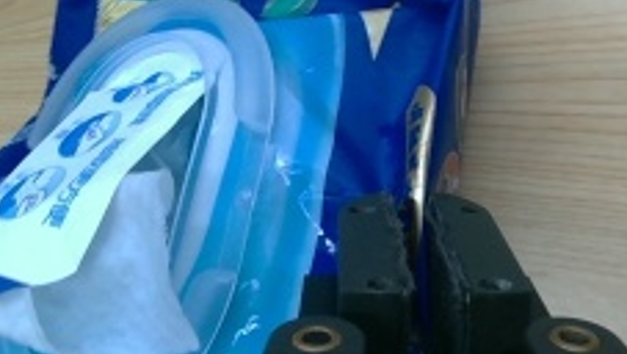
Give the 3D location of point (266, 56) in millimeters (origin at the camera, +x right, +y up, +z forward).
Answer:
(-10, 26, 133)

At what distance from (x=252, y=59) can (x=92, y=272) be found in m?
0.055

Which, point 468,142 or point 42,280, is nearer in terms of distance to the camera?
point 42,280

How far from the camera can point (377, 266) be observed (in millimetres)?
80

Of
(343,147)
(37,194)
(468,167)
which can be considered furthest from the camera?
(468,167)

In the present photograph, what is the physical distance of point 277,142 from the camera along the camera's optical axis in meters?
0.123

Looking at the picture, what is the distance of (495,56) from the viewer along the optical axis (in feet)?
0.522

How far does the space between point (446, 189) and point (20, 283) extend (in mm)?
78

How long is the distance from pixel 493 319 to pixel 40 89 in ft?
0.673

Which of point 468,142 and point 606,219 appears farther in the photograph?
point 468,142

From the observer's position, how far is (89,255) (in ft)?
0.364

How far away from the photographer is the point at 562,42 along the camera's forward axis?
0.153 metres

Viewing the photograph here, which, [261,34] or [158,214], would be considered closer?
[158,214]

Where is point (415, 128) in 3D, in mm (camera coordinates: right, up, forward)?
(18, 8, 102)

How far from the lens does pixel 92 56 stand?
0.529ft

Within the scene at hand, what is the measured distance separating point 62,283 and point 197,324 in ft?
0.081

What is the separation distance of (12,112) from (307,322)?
19.5 centimetres

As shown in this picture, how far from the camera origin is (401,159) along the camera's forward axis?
0.101 meters

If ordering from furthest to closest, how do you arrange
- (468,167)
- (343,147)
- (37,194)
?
(468,167) > (37,194) > (343,147)

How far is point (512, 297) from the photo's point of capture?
0.233 feet

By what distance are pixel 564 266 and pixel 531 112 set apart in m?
0.042

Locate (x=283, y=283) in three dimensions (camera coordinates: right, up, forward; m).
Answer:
(-0.005, -0.019, 0.108)

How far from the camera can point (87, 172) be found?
0.398ft
